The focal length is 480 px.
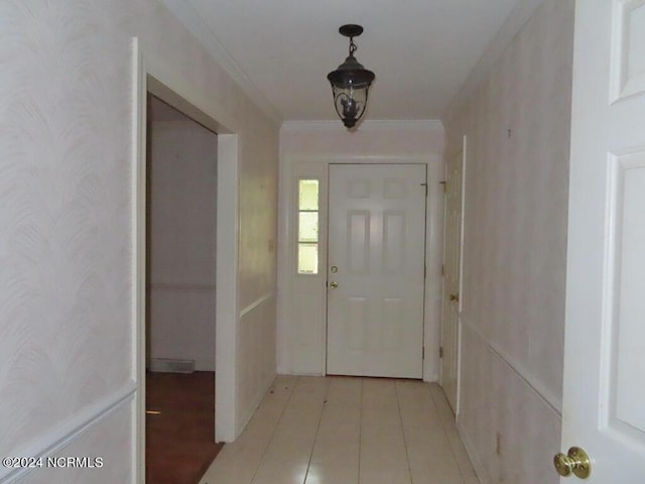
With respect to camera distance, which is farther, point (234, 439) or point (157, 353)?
point (157, 353)

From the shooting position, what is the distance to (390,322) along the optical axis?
4.30m

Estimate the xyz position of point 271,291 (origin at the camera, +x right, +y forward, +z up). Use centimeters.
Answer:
(-44, 409, -43)

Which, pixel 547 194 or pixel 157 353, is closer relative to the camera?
pixel 547 194

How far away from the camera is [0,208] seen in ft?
3.55

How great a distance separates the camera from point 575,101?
1080mm

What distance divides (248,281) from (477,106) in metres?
1.87

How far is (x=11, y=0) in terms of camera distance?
1103 millimetres

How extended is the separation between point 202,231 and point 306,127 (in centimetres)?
138

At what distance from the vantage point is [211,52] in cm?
245

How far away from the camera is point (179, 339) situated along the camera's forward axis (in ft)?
15.0

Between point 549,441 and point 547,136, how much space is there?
1085 millimetres

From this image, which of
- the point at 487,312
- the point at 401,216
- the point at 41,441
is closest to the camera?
the point at 41,441

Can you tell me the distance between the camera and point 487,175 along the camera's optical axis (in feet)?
8.61

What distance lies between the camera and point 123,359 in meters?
1.66

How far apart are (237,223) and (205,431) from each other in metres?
1.41

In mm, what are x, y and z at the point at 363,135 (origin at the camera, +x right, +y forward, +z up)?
(365, 4246, 950)

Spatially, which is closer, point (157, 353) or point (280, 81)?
point (280, 81)

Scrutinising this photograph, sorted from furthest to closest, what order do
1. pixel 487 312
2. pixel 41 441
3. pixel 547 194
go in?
pixel 487 312, pixel 547 194, pixel 41 441

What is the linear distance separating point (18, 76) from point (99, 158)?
371 mm

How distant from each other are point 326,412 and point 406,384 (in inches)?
38.8

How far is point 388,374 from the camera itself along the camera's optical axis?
4332mm

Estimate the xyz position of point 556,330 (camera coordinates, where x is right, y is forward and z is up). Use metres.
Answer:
(0.79, 1.61, -0.30)
